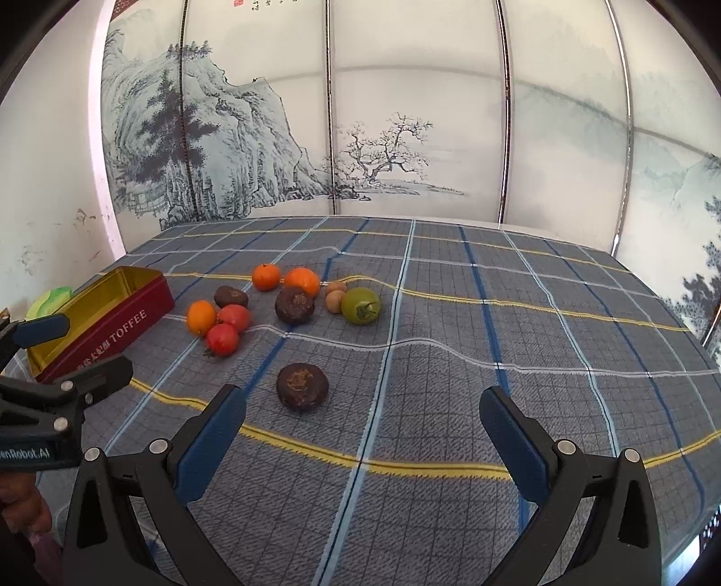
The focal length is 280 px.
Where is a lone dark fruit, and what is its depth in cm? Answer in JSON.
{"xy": [302, 386], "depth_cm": 18.8}
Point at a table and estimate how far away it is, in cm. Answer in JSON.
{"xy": [495, 361], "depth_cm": 23.0}
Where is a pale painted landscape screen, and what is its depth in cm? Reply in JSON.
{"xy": [383, 148], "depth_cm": 68.4}
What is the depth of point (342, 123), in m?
0.660
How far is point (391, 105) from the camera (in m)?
0.611
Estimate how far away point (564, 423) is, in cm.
16.2
